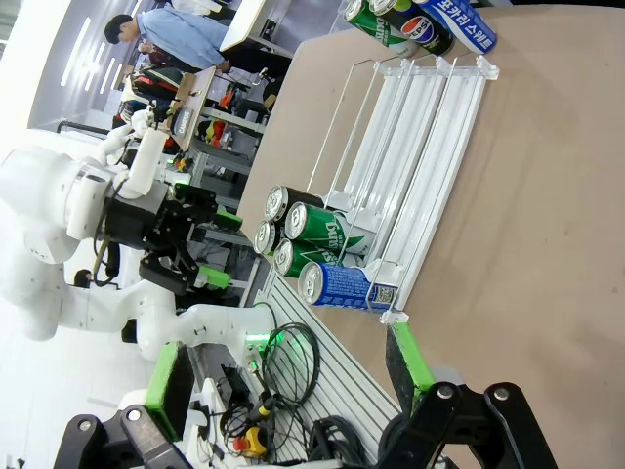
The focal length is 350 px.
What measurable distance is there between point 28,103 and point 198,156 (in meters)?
2.73

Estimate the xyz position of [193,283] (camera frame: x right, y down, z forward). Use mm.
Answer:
(-140, 48, 398)

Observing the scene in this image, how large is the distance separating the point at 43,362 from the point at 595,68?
2238 millimetres

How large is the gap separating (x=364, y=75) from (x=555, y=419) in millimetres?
659

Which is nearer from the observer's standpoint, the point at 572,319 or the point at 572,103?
the point at 572,319

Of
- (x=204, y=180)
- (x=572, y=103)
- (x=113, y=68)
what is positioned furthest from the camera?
(x=113, y=68)

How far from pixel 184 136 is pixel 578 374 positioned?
2402 millimetres

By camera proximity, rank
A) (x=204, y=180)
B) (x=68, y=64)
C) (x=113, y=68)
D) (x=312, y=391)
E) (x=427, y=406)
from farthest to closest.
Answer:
1. (x=113, y=68)
2. (x=68, y=64)
3. (x=204, y=180)
4. (x=312, y=391)
5. (x=427, y=406)

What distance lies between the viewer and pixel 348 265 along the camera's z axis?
52.5 centimetres

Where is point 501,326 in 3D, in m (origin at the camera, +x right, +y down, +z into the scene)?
(0.211, 0.094, 0.352)

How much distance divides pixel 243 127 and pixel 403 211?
2225mm

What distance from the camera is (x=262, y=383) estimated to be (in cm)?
95.4

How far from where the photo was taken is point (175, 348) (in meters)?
0.12

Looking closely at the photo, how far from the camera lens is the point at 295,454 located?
2.709ft

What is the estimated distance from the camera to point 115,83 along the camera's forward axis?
14.927 feet

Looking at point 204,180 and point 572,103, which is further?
point 204,180

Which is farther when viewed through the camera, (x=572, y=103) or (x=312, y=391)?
(x=312, y=391)

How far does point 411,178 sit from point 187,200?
31.7cm

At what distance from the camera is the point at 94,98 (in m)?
4.27

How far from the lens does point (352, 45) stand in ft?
2.35

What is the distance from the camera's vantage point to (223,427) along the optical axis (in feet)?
3.42

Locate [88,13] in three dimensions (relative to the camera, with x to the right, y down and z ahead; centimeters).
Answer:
(-299.3, -305.3, 329.0)

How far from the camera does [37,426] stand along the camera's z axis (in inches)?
45.30
